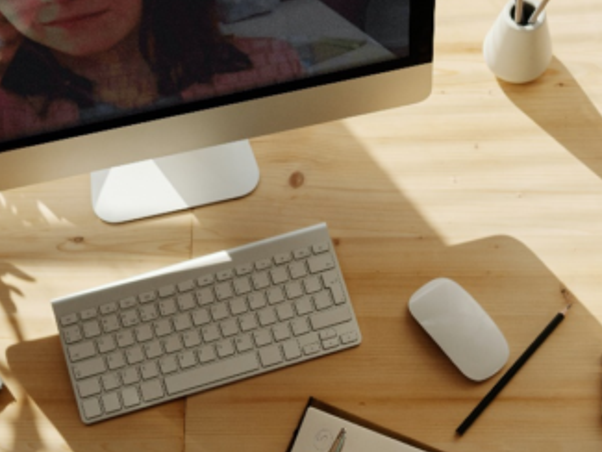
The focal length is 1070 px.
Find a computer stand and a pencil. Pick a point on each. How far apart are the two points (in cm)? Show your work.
Computer stand: at (175, 182), depth ≈ 111.7 cm
Pencil: at (512, 371), depth ≈ 104.4 cm
Difference in the image plane ≈ 39.3 cm
Depth difference = 111.7 - 104.4 = 7.3 cm
Straight-line distance = sqrt(difference in the image plane^2 + depth difference^2) = sqrt(39.3^2 + 7.3^2) = 40.0 cm
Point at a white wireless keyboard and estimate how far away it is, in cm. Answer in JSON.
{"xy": [204, 325], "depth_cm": 105.0}
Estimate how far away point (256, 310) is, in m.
1.055
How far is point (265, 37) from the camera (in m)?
0.940
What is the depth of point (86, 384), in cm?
103.4
